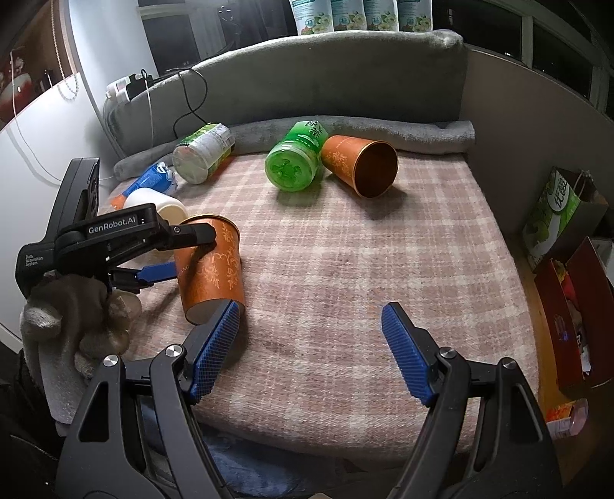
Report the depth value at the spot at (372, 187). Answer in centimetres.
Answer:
28.4
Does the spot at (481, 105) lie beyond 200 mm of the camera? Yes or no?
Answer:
Yes
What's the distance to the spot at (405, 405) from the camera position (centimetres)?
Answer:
13.0
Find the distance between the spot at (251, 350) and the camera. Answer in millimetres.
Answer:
179
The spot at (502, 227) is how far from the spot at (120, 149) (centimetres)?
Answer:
106.7
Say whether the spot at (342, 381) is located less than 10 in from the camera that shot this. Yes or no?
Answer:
Yes
